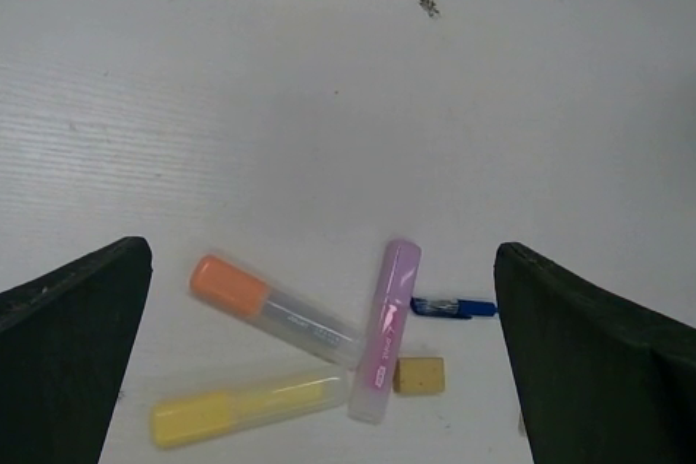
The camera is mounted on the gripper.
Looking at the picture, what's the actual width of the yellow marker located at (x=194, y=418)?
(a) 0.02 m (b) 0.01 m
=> (a) 0.02 m
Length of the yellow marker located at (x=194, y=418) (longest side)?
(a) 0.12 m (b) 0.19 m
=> (a) 0.12 m
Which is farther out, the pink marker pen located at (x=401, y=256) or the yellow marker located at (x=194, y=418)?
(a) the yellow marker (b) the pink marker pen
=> (b) the pink marker pen
